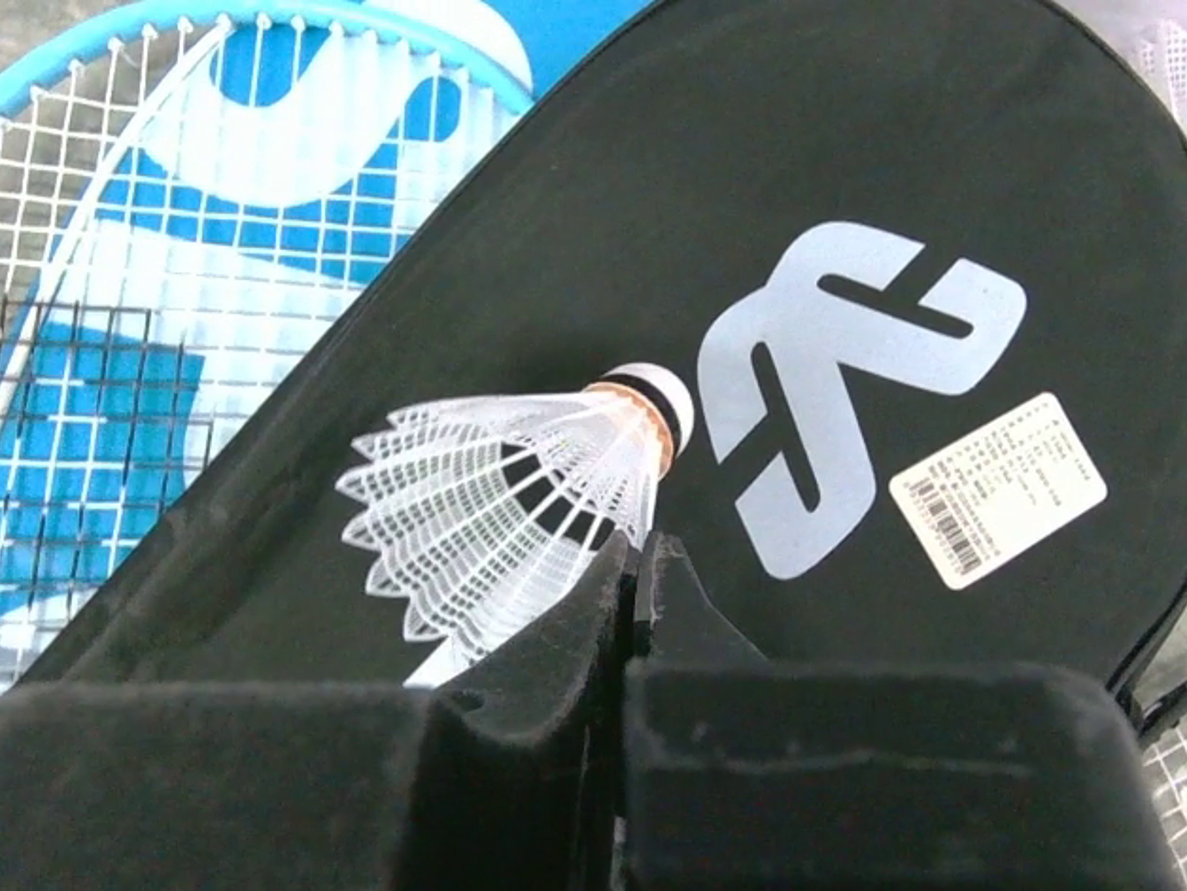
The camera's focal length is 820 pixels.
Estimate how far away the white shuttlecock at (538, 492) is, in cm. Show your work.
Physical span ≈ 7.6 cm
Edges: (369, 569), (668, 434)
Apparent span = sqrt((668 - 369)^2 + (569 - 434)^2) = 328 px
Depth = focal length * physical span / apparent span = 820 * 7.6 / 328 = 19.0 cm
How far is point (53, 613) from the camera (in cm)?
18.3
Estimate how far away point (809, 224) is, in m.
0.229
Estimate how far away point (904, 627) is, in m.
0.217
